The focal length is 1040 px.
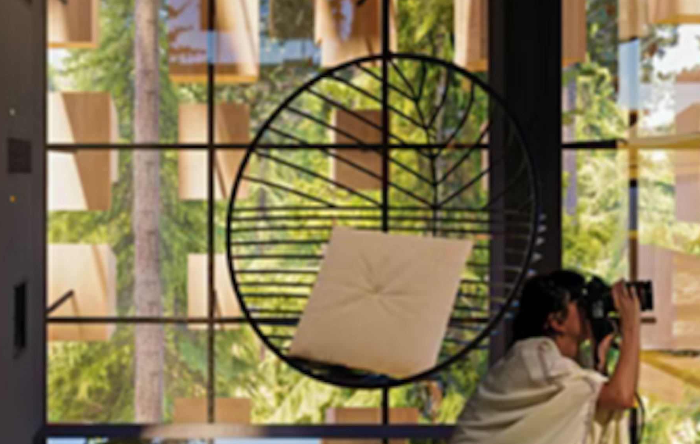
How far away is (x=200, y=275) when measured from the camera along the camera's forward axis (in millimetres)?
5630

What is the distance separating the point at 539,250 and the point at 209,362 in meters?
1.83

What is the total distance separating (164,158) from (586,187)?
228 cm

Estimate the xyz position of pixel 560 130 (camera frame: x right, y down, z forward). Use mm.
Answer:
(1046, -462, 5439)

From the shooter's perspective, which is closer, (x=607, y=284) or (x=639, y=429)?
(x=607, y=284)

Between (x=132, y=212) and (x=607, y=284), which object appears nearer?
(x=607, y=284)

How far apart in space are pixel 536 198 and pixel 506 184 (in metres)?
2.44

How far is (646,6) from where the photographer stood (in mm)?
5894

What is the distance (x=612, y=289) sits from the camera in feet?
13.1

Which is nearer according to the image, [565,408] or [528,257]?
[528,257]

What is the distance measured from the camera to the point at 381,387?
314cm

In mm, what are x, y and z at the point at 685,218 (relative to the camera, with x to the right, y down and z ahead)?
(1823, -21, 6031)

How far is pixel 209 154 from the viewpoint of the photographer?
5639mm

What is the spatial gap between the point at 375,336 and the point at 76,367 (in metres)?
3.11

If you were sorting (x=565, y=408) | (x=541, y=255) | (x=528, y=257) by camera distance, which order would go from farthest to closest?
(x=541, y=255)
(x=565, y=408)
(x=528, y=257)

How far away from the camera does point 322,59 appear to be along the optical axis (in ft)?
19.2

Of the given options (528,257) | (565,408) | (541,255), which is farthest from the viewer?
(541,255)

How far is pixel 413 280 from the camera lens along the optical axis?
3250 millimetres

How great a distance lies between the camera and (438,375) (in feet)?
22.6

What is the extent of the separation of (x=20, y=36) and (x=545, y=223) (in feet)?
8.83

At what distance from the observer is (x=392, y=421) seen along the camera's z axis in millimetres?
5702

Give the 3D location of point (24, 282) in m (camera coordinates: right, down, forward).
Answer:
(-1.62, 0.30, 5.05)

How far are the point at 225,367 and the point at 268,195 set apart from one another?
116cm
